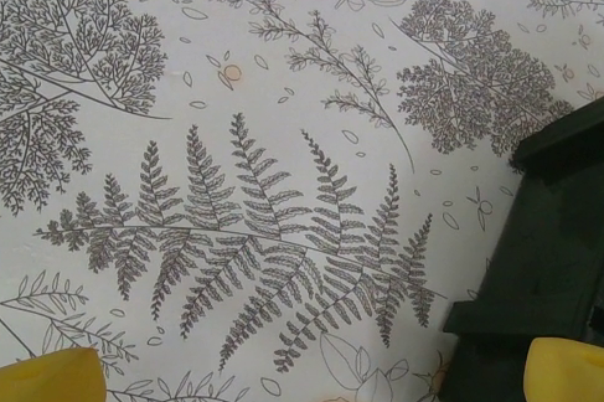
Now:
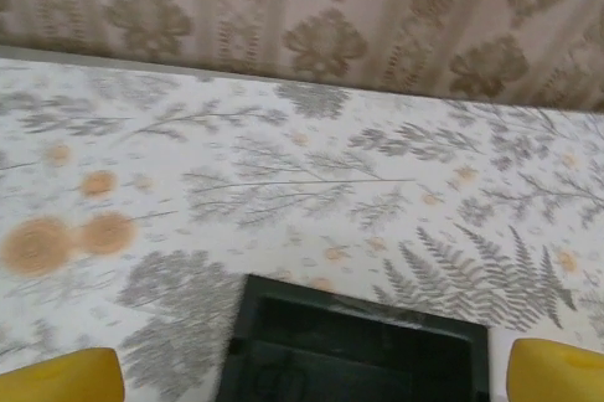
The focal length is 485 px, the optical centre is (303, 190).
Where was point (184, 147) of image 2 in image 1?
out of view
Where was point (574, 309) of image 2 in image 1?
out of view
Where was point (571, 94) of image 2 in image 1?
out of view
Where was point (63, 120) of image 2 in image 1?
out of view
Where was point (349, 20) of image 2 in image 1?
out of view
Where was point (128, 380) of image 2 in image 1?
[403, 112]
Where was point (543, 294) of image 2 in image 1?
out of view
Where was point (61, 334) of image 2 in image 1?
[339, 36]
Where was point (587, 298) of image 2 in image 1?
out of view
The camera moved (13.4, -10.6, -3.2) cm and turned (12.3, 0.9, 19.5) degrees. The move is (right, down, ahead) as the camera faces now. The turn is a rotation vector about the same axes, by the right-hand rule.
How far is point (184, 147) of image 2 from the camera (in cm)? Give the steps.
Match in image 1: out of view, so can't triangulate
Depth ≈ 35.1 cm
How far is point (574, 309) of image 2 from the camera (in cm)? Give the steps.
Match in image 1: out of view, so can't triangulate
Depth ≈ 32.9 cm
